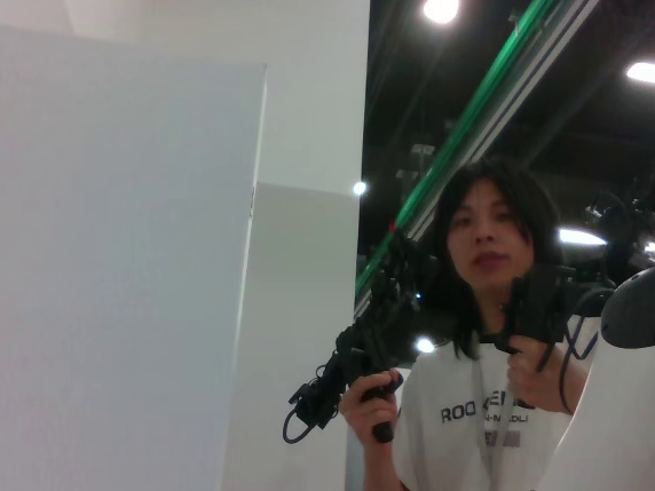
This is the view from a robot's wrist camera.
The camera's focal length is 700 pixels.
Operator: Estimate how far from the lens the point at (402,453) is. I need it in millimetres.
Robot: roughly 1178 mm
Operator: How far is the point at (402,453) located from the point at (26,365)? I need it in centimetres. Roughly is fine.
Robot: roughly 65 cm
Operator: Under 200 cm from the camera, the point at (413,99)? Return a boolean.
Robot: false
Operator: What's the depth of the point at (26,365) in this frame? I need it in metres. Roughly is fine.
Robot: roughly 0.77 m
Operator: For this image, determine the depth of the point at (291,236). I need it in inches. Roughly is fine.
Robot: roughly 79 in
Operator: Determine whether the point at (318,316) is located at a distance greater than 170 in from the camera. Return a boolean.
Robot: false
